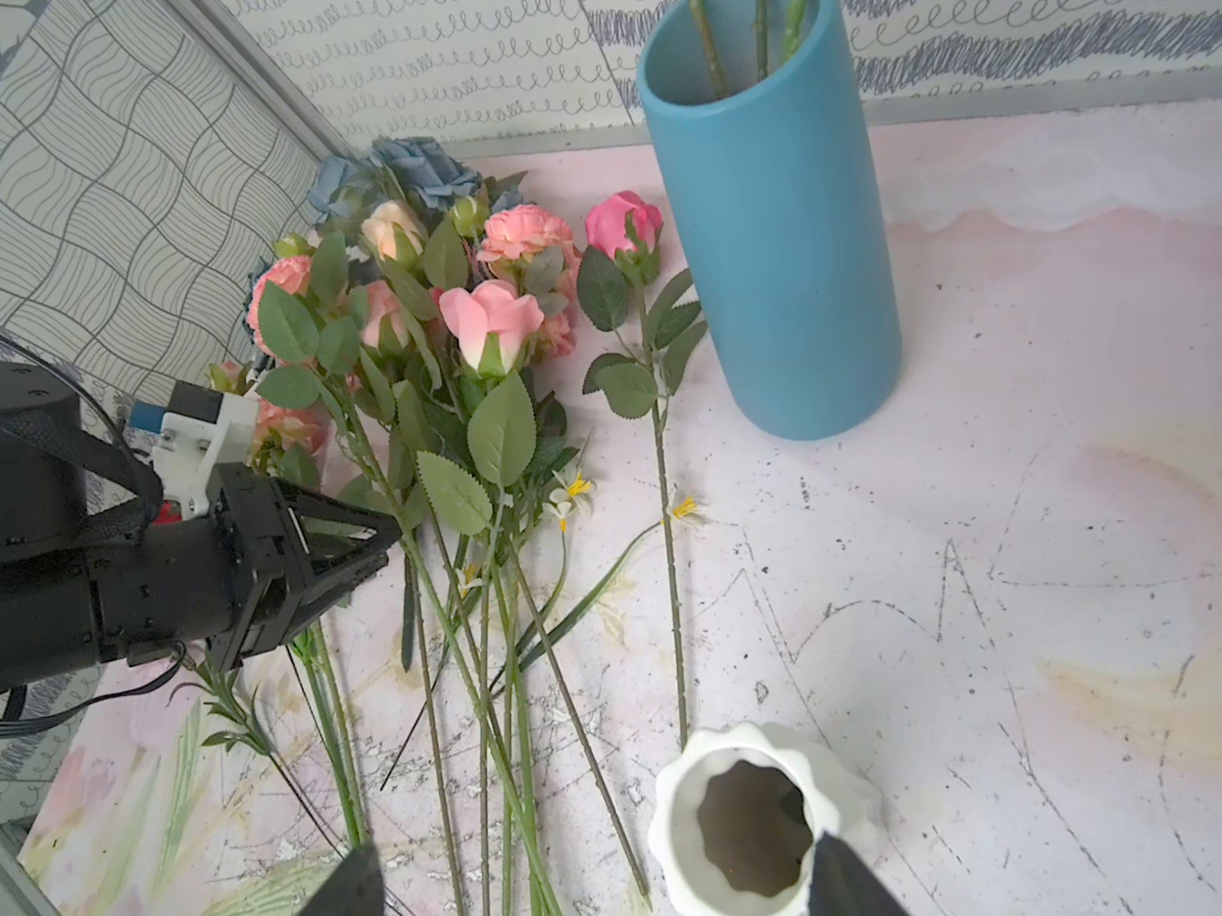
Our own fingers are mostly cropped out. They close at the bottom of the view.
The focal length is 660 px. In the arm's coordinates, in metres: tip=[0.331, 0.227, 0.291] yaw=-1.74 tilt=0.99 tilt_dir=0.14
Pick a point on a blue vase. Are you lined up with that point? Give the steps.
Blue vase: pixel (763, 158)
Going straight down, the gripper lands at: (753, 866)
Offset right in the picture ≈ 0.032 m
Offset up in the picture ≈ 0.208 m
Picture right, in the arm's axes = (cos(yaw), sin(yaw)) = (cos(-1.74), sin(-1.74)) = (-0.168, -0.986)
Picture up, in the arm's axes = (-sin(yaw), cos(yaw)) = (0.986, -0.168)
Move = offset right × picture right + offset up × picture up = 0.032 × (-0.168, -0.986) + 0.208 × (0.986, -0.168) = (0.200, -0.066) m
New position = tip + move = (0.331, 0.227) + (0.200, -0.066) = (0.531, 0.161) m
Length of the move = √(0.200² + (-0.066)²) = 0.211 m
Lined up (within 0.02 m)? 0.211 ≥ 0.02, so no
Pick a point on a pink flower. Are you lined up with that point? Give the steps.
Pink flower: pixel (482, 313)
Going straight down, the gripper lands at: (753, 866)
Offset right in the picture ≈ -0.151 m
Offset up in the picture ≈ 0.282 m
Picture right, in the arm's axes = (cos(yaw), sin(yaw)) = (cos(-1.74), sin(-1.74)) = (-0.168, -0.986)
Picture up, in the arm's axes = (-sin(yaw), cos(yaw)) = (0.986, -0.168)
Move = offset right × picture right + offset up × picture up = -0.151 × (-0.168, -0.986) + 0.282 × (0.986, -0.168) = (0.303, 0.102) m
New position = tip + move = (0.331, 0.227) + (0.303, 0.102) = (0.634, 0.329) m
Length of the move = √(0.303² + 0.102²) = 0.320 m
Lined up (within 0.02 m)? 0.320 ≥ 0.02, so no
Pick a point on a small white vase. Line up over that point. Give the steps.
Small white vase: pixel (763, 746)
Going straight down, the gripper lands at: (753, 866)
Offset right in the picture ≈ 0.008 m
Offset up in the picture ≈ 0.028 m
Picture right, in the arm's axes = (cos(yaw), sin(yaw)) = (cos(-1.74), sin(-1.74)) = (-0.168, -0.986)
Picture up, in the arm's axes = (-sin(yaw), cos(yaw)) = (0.986, -0.168)
Move = offset right × picture right + offset up × picture up = 0.008 × (-0.168, -0.986) + 0.028 × (0.986, -0.168) = (0.026, -0.013) m
New position = tip + move = (0.331, 0.227) + (0.026, -0.013) = (0.357, 0.214) m
Length of the move = √(0.026² + (-0.013)²) = 0.029 m
Lined up before the move (within 0.02 m)? 0.029 ≥ 0.02, so no
